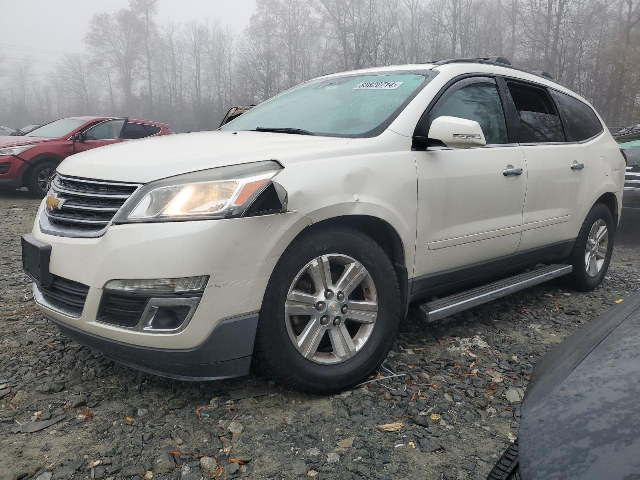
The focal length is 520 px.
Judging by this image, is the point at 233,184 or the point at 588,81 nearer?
the point at 233,184

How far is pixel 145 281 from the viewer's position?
2.04m

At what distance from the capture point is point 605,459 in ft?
3.03

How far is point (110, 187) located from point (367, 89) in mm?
1646

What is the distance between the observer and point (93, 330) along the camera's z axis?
7.15ft

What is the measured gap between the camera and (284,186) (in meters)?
2.19

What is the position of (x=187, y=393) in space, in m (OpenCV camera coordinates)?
(-0.63, 0.73, 2.47)

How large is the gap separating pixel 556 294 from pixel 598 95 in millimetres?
28854

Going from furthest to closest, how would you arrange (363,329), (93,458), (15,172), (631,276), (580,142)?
1. (15,172)
2. (631,276)
3. (580,142)
4. (363,329)
5. (93,458)

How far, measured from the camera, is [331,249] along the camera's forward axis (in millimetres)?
2379

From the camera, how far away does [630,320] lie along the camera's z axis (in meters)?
1.43

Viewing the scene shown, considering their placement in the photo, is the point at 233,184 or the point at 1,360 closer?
the point at 233,184

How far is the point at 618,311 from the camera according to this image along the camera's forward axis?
1.58 m

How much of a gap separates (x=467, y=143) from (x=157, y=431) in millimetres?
2020

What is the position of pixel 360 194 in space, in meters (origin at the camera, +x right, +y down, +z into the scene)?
(0.19, -0.21, 2.44)

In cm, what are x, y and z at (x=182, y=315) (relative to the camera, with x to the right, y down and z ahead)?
(-56, 30, 209)

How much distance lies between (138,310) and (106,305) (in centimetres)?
15

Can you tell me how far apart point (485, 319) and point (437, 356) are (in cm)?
83

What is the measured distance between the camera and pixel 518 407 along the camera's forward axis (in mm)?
2475

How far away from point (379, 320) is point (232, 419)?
847 millimetres

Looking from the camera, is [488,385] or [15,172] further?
[15,172]

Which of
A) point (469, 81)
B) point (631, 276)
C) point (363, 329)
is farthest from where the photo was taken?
point (631, 276)

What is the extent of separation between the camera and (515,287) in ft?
11.0
